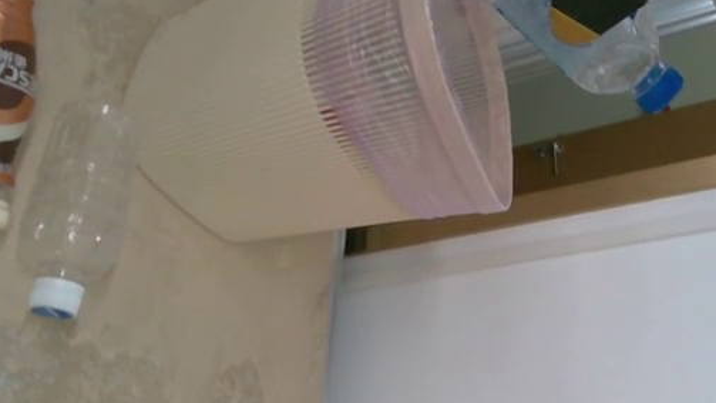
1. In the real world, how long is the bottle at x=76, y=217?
164 millimetres
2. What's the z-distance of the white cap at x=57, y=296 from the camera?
370 millimetres
